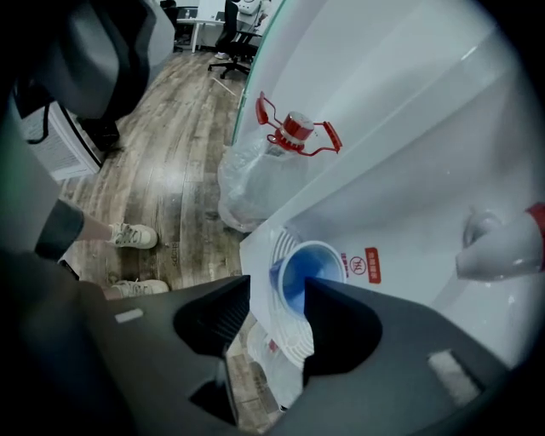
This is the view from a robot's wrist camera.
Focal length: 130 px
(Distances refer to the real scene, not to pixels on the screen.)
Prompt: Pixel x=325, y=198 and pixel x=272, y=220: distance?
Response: about 12.1 cm

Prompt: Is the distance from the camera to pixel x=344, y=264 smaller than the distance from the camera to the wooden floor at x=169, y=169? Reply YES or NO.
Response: YES

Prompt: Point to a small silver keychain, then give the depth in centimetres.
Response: not in the image

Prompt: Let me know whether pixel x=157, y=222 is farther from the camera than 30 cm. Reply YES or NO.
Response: YES

